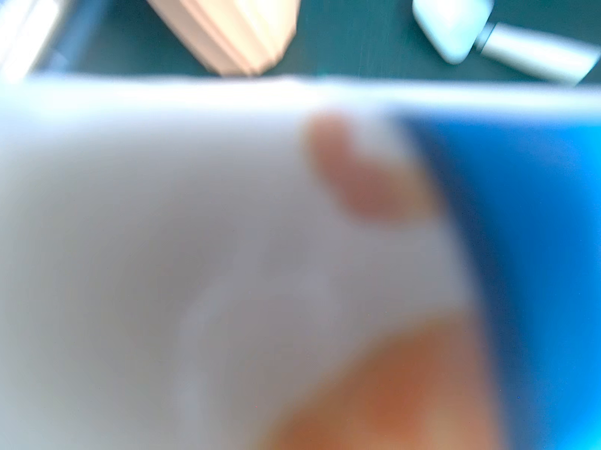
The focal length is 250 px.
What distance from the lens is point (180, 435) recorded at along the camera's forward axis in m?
0.075

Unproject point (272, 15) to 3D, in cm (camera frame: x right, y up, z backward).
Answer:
(-2.9, 19.4, -25.8)

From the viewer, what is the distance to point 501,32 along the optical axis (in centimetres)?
31.6

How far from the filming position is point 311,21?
0.337 m

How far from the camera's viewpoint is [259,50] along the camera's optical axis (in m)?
0.286

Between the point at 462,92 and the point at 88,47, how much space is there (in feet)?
1.632

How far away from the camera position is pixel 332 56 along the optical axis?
33.1cm

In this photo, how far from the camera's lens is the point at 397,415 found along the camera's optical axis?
0.280ft

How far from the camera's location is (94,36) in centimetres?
35.1

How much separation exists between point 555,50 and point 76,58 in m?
0.594

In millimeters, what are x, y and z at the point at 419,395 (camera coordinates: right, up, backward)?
(89, -120, -189)

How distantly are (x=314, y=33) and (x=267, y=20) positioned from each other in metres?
0.101

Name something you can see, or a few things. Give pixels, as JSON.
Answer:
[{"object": "pack", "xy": [205, 234]}]

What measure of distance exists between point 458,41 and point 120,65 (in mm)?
433

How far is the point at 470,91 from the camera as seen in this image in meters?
0.317

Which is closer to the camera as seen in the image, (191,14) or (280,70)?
(191,14)

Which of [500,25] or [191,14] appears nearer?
[191,14]
